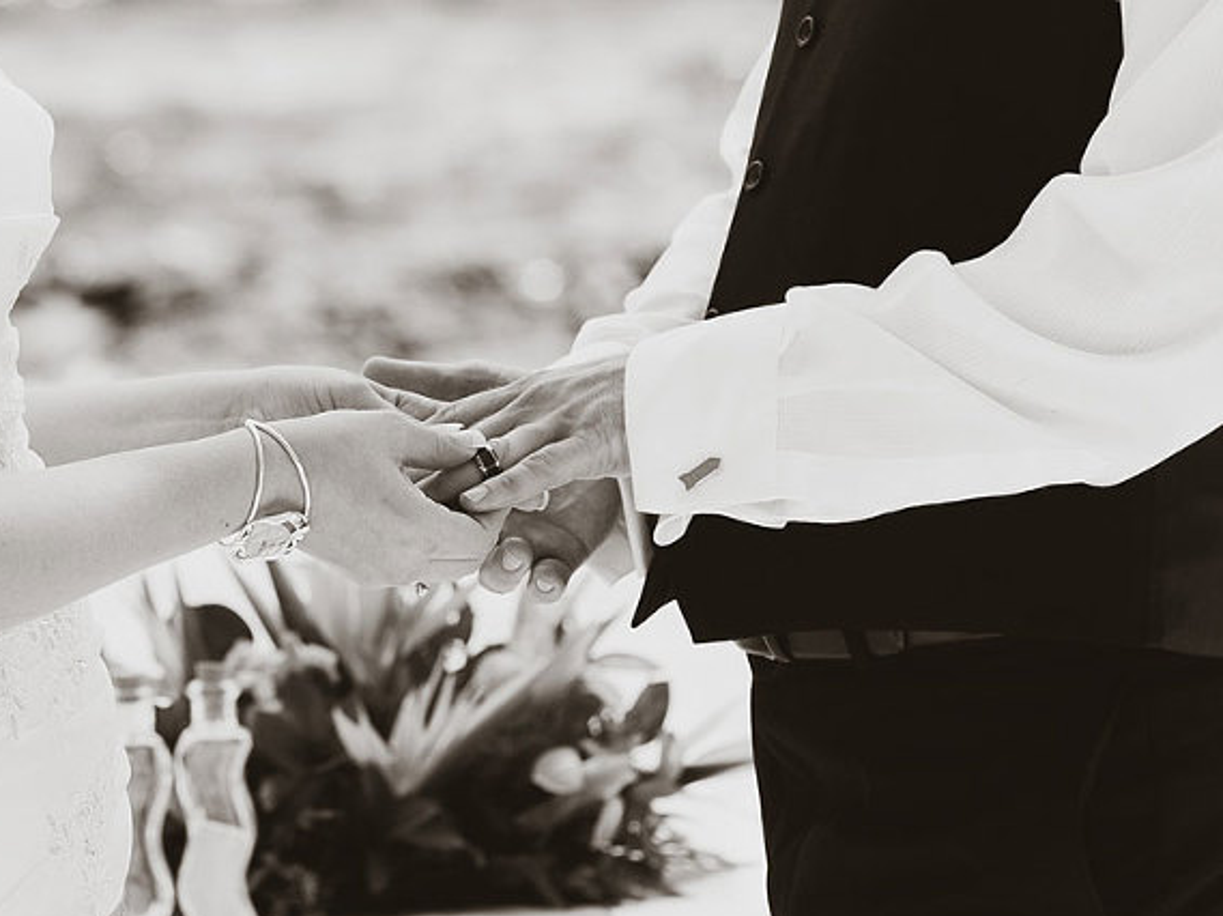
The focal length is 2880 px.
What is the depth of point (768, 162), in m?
1.404
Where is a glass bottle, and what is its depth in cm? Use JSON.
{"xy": [216, 822], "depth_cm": 186.9}
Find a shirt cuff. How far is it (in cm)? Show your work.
Location: (706, 416)
Opposite edges: (667, 542), (736, 315)
Span in the image = sqrt((736 - 667)^2 + (542 - 315)^2) = 237 px
Actual span: about 11.0 cm
Depth = focal length * actual span / span in the image = 2880 * 11.0 / 237 = 133.7 cm
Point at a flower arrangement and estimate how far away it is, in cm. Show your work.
Location: (443, 757)
Opposite edges: (164, 659), (710, 861)
Span in the image = sqrt((710 - 164)^2 + (861 - 659)^2) = 582 px
Actual span: about 39.7 cm
Depth = focal length * actual span / span in the image = 2880 * 39.7 / 582 = 196.5 cm
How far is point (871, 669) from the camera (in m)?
1.347
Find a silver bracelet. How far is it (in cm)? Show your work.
Location: (278, 525)
Opposite edges: (265, 562), (276, 428)
Span in the image = sqrt((276 - 265)^2 + (562 - 428)^2) = 134 px
Actual span: about 6.1 cm
Depth = focal length * actual span / span in the image = 2880 * 6.1 / 134 = 131.1 cm
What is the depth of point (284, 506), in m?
1.290
